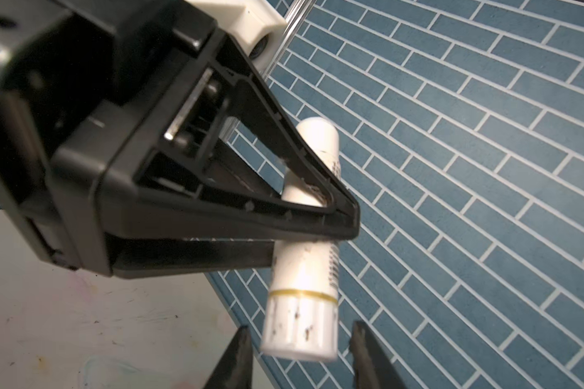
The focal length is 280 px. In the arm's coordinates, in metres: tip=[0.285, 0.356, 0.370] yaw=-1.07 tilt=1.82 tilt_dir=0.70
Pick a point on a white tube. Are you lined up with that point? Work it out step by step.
White tube: pixel (303, 274)
Going straight down, the gripper lands at: (295, 337)
Offset right in the picture ≈ -0.011 m, ignoring height (the point only appears right of the landing spot because of the viewpoint)
Offset up in the picture ≈ 0.001 m
Picture right, in the arm's axes = (cos(yaw), sin(yaw)) = (cos(-1.07), sin(-1.07)) = (0.480, -0.877)
Picture up, in the arm's axes = (-sin(yaw), cos(yaw)) = (0.877, 0.480)
Move = offset right · picture right + offset up · picture up = -0.011 · (0.480, -0.877) + 0.001 · (0.877, 0.480) = (-0.004, 0.010) m
Goal = tip + move = (0.285, 0.356) + (-0.004, 0.010) = (0.281, 0.366) m
Length of the move = √((-0.004)² + 0.010²) = 0.011 m
Lined up (within 0.02 m)? 0.011 < 0.02, so yes
